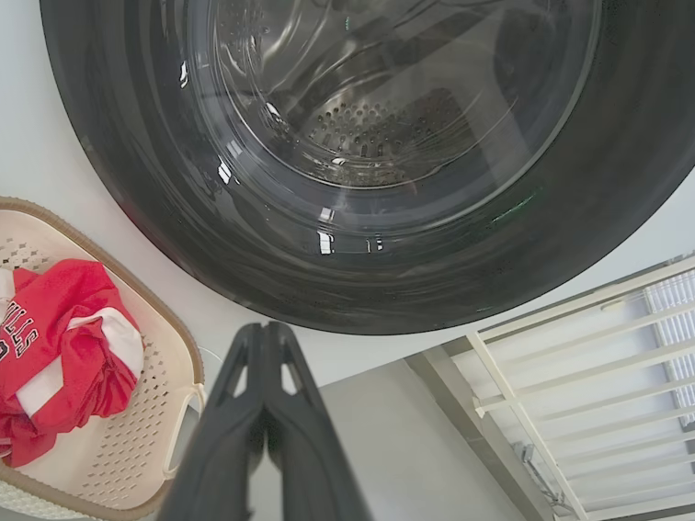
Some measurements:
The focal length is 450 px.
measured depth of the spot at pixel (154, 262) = 18.9 in
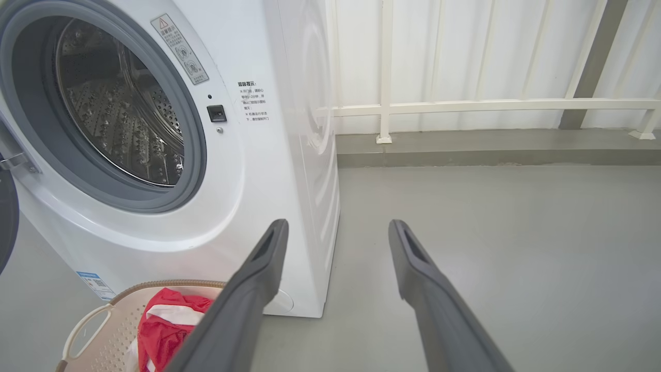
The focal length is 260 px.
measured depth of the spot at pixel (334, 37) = 42.6 in
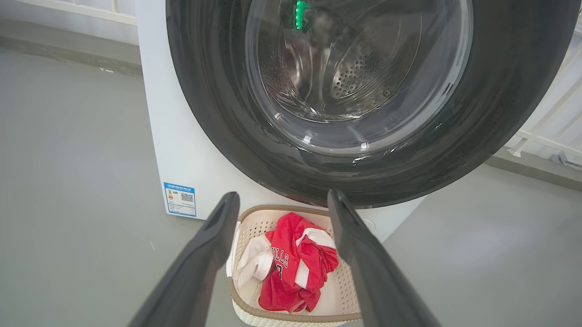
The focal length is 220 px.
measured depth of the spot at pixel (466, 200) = 43.9 in
